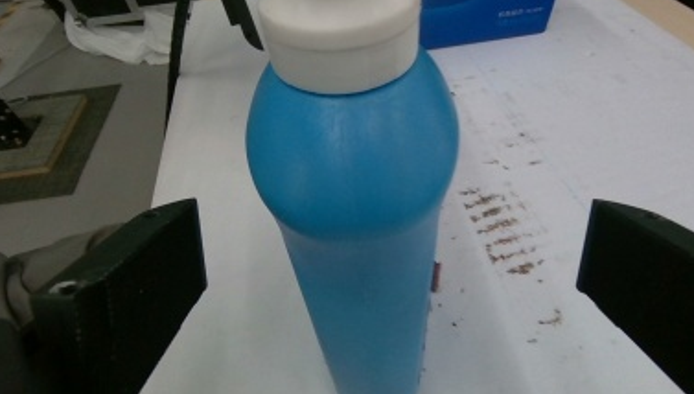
Q: Which has more distance from the camera: the point at 632,91 or the point at 339,249?
A: The point at 632,91.
Q: What's the distance to the point at 2,249 from the camera position, in cm?
A: 111.6cm.
Q: The point at 282,94 is how far from the camera, in cm?
A: 8.1cm.
